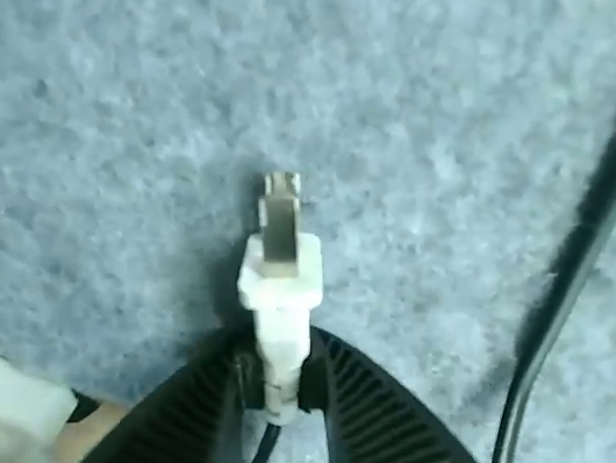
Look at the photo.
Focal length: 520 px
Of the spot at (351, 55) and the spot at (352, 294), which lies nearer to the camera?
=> Looks like the spot at (351, 55).
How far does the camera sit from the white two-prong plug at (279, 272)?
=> Its depth is about 91 mm.
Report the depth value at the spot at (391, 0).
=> Its depth is about 82 mm.
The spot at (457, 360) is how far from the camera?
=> It's about 111 mm away.
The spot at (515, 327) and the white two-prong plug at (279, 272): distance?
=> Approximately 51 mm.
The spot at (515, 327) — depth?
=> 106 mm or so.
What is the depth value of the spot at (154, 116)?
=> 95 mm or so.
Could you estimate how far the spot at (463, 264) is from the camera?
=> About 101 mm.
